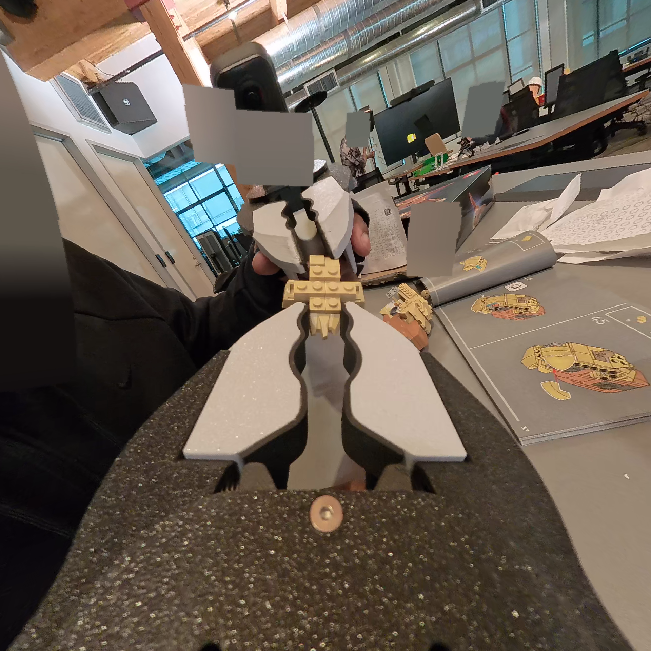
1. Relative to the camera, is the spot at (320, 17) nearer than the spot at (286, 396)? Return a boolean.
false
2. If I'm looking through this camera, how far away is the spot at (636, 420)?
about 14.5 centimeters
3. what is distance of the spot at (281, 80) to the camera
about 422.3 centimeters
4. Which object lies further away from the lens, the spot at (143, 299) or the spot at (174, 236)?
the spot at (174, 236)
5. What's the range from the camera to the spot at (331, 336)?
about 38.6 centimeters
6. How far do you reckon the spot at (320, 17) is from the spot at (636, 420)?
about 529.8 centimeters
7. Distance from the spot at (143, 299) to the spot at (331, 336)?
about 23.8 centimeters
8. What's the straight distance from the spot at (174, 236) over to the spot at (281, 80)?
about 296.6 centimeters
